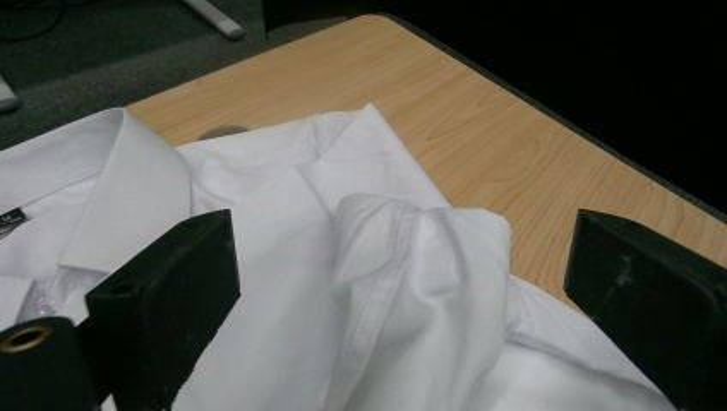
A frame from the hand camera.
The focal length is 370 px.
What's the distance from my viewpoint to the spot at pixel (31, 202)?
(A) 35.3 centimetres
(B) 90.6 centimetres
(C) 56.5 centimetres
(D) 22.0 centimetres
(D)
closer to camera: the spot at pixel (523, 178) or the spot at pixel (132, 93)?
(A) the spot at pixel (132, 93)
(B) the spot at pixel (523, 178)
(B)
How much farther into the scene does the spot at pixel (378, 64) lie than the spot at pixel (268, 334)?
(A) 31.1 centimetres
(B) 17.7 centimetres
(B)
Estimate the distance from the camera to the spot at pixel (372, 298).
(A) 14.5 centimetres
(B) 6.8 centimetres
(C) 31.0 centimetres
(A)
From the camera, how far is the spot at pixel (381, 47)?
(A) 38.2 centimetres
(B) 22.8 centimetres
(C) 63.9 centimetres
(A)
